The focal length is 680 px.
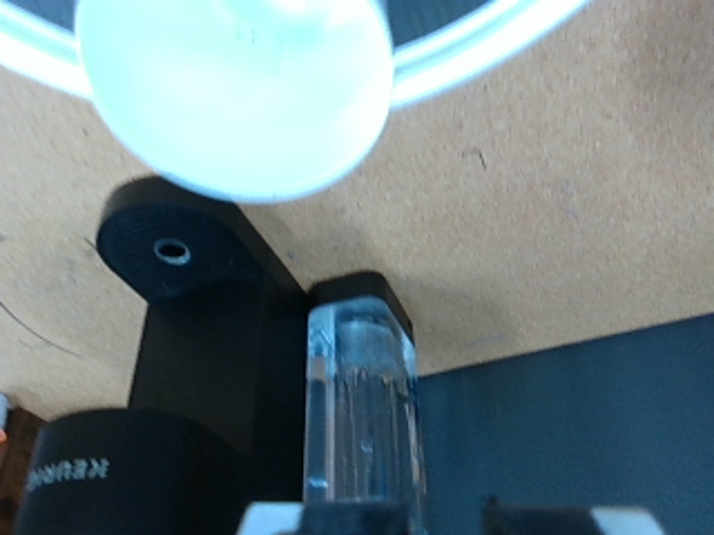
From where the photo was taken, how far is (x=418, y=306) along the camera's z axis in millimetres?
681

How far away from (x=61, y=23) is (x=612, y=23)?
0.339 meters

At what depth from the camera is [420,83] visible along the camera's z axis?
0.800 feet

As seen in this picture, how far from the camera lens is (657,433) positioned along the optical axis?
66.1cm

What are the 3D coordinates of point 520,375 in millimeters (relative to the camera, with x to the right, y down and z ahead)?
(166, 119, 744)

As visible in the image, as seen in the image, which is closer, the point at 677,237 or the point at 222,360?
the point at 222,360

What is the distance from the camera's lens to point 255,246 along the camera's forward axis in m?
0.573

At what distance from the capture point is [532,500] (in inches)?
26.37

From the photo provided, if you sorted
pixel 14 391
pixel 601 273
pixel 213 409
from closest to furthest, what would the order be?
pixel 213 409 → pixel 601 273 → pixel 14 391

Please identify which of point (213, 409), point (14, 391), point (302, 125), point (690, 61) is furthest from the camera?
point (14, 391)

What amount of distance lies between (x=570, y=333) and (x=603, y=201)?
201mm

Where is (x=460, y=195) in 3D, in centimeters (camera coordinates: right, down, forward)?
(7.5, -5.8, 55.8)

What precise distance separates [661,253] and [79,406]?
2.201ft

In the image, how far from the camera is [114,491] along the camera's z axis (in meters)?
0.383

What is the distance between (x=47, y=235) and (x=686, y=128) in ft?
1.703

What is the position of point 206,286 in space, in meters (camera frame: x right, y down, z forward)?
(-0.141, 0.018, 0.594)

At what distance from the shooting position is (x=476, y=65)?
0.238m

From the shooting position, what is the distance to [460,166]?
20.95 inches

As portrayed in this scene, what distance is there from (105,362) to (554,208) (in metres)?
0.500

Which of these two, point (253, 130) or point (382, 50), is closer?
point (382, 50)

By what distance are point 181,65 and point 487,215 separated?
1.350 feet

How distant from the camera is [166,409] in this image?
1.743 feet

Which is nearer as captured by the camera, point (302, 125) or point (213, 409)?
point (302, 125)
